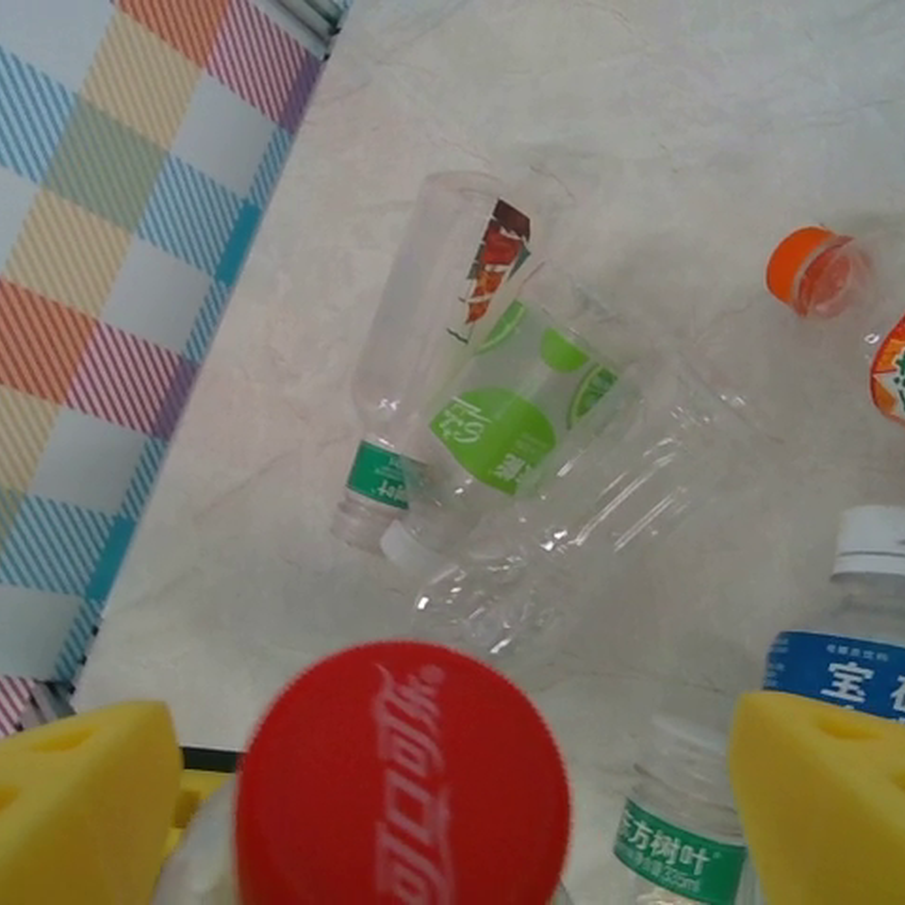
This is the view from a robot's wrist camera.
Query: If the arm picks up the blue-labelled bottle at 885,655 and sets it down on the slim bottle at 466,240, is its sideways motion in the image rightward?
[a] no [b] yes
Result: a
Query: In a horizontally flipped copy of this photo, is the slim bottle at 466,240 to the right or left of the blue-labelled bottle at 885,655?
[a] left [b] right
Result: b
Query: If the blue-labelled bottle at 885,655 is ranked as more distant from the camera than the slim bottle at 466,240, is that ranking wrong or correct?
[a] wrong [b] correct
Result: a
